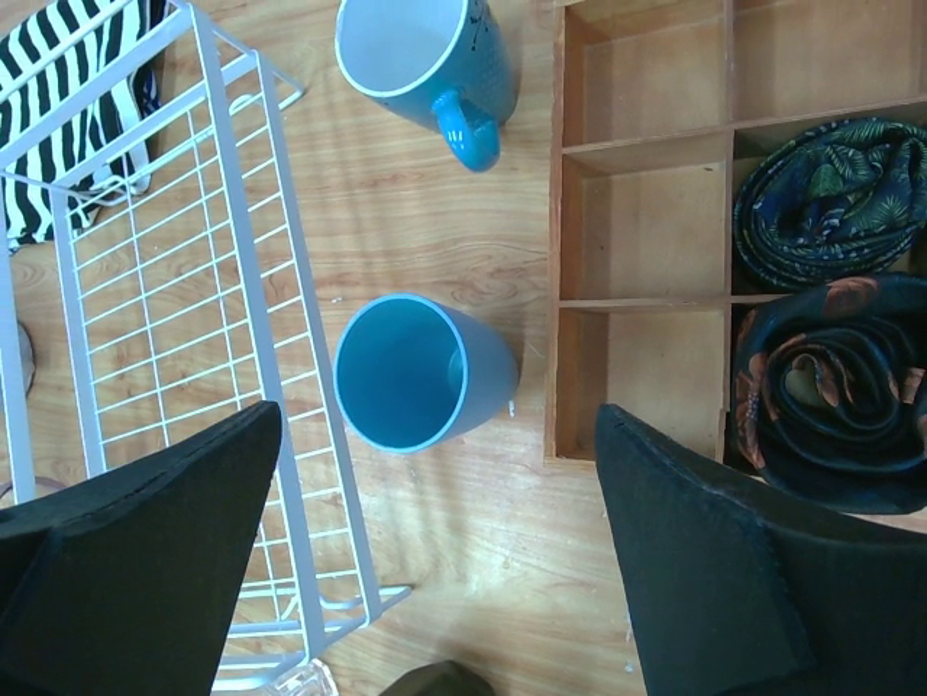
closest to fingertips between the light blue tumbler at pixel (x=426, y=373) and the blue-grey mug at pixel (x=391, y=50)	light blue tumbler
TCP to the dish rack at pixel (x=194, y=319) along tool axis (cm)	25.7
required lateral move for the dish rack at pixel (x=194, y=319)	left
